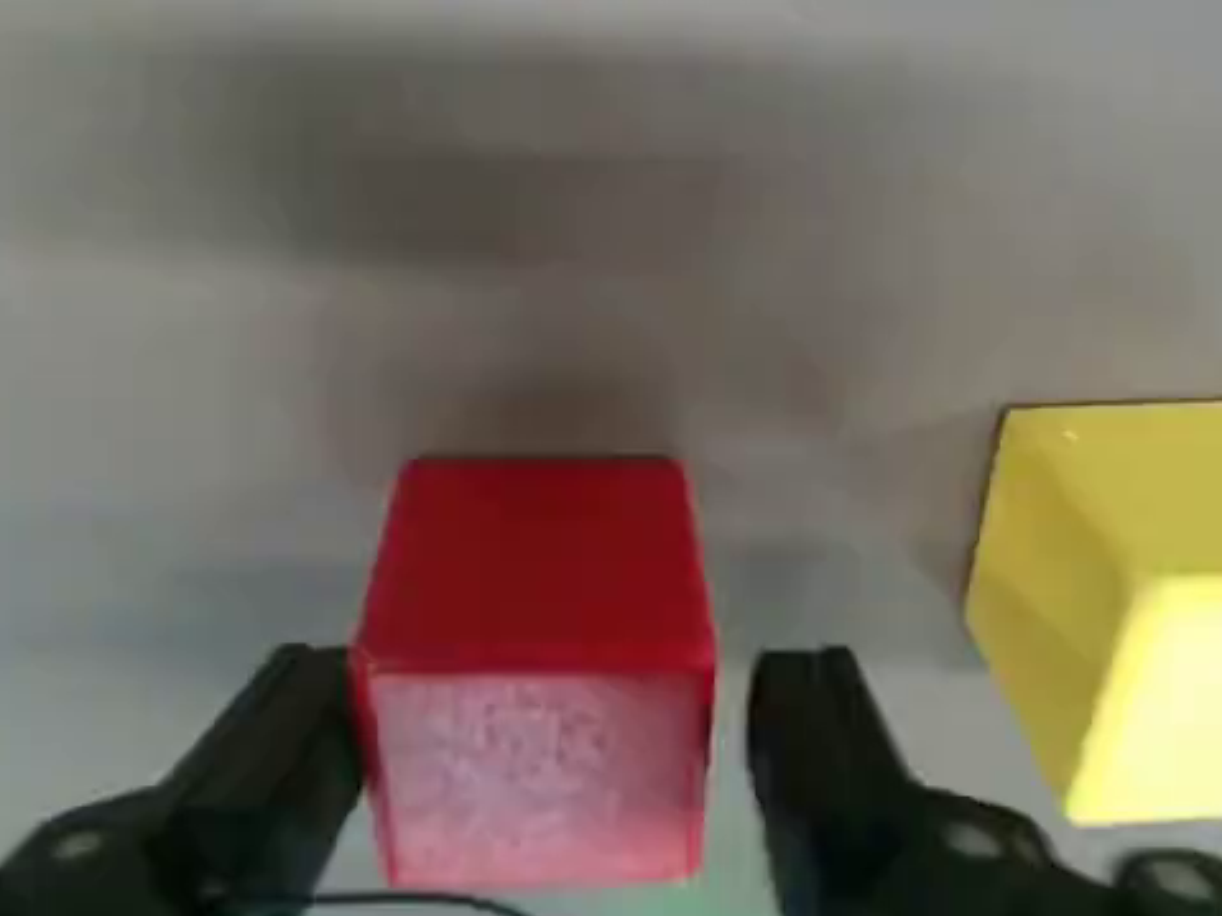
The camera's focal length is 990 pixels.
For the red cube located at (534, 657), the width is 5 cm.
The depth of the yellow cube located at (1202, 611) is 13 cm.
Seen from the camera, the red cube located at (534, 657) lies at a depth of 12 cm.
